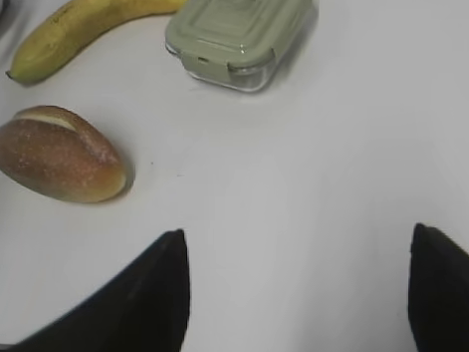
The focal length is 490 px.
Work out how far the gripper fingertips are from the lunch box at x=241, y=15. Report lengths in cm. I estimate 35.6 centimeters.
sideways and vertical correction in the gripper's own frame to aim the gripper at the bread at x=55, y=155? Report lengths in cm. It's 17.6 centimeters left and 7.3 centimeters down.
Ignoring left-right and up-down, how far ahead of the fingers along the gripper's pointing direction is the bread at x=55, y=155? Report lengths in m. Approx. 0.240 meters.
